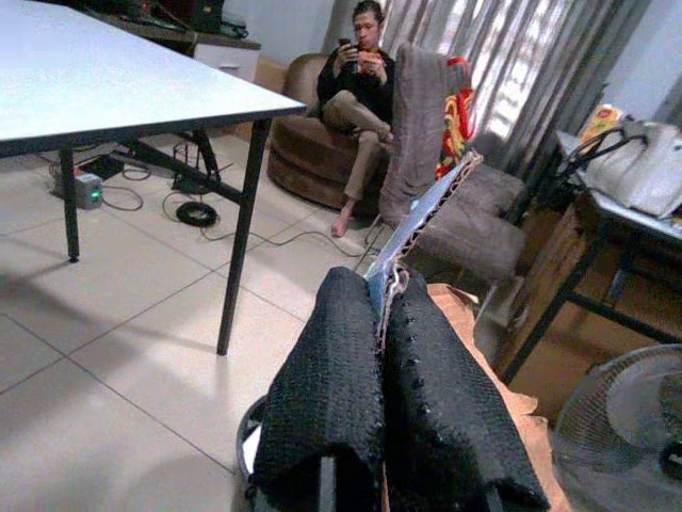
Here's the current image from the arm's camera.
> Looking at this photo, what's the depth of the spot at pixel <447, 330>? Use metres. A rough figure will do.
0.07 metres
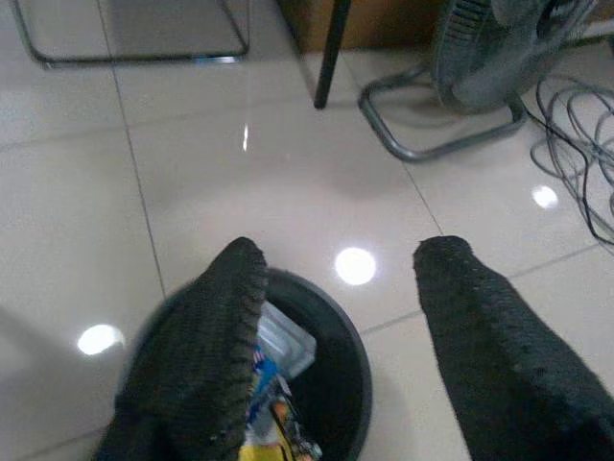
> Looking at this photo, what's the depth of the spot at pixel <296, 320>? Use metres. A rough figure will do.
0.50 metres
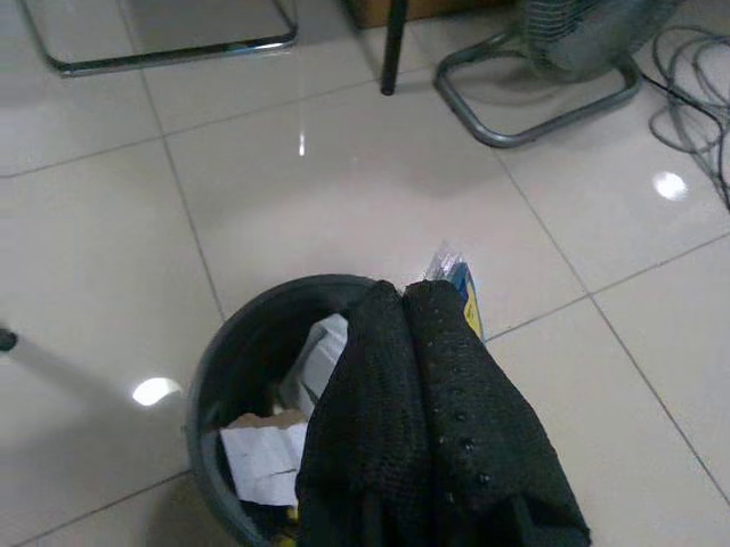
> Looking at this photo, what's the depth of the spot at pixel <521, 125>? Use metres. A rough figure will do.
0.88 metres
